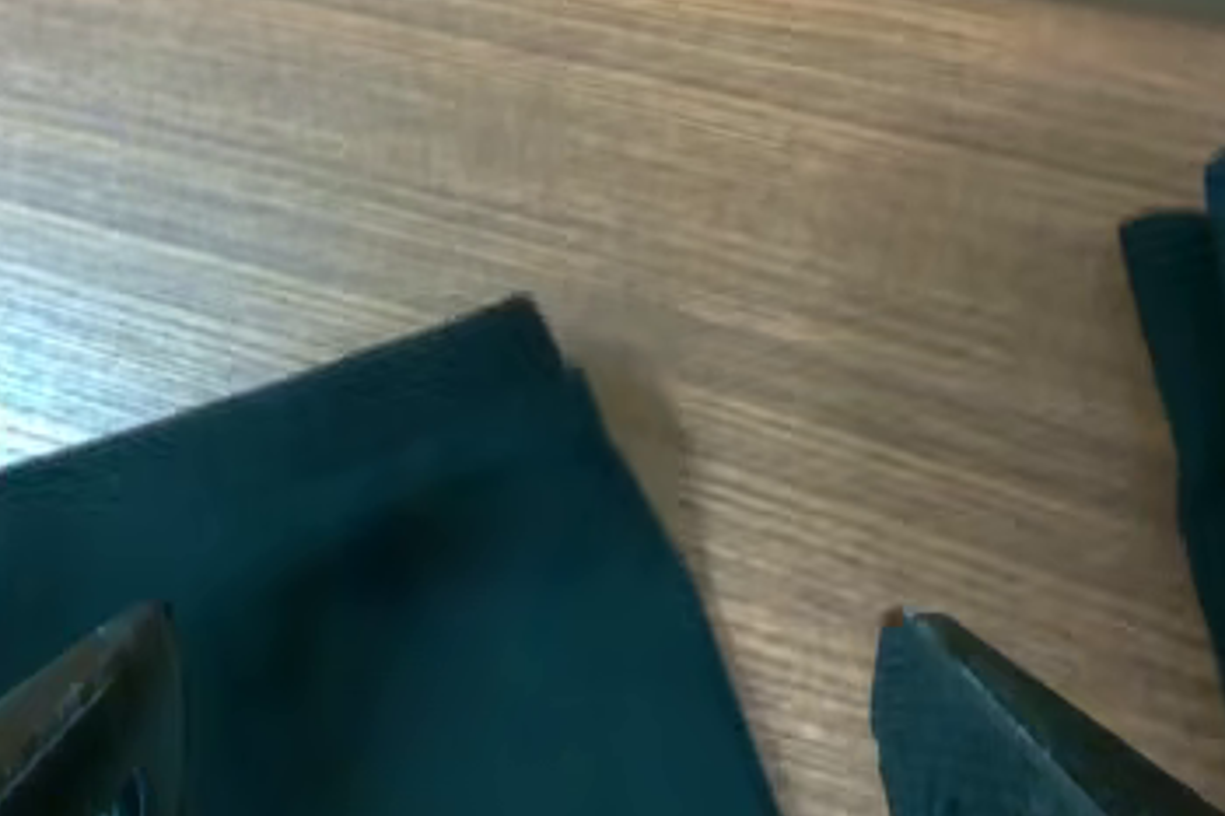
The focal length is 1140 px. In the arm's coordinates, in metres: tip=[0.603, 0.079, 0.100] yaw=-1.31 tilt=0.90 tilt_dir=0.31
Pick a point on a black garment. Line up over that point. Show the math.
Black garment: pixel (463, 709)
Going straight down, the gripper lands at: (596, 744)
Gap right in the image ≈ -0.023 m
Gap up in the image ≈ 0.005 m
Image right, in the arm's axes = (cos(yaw), sin(yaw)) = (cos(-1.31), sin(-1.31)) = (0.258, -0.966)
Image up, in the arm's axes = (-sin(yaw), cos(yaw)) = (0.966, 0.258)
Move = gap right × image right + gap up × image up = -0.023 × (0.258, -0.966) + 0.005 × (0.966, 0.258) = (-0.001, 0.024) m
Goal = tip + move = (0.603, 0.079) + (-0.001, 0.024) = (0.602, 0.103) m
Length of the move = √((-0.001)² + 0.024²) = 0.024 m
Lined up before moving (within 0.02 m)? 0.024 ≥ 0.02, so no
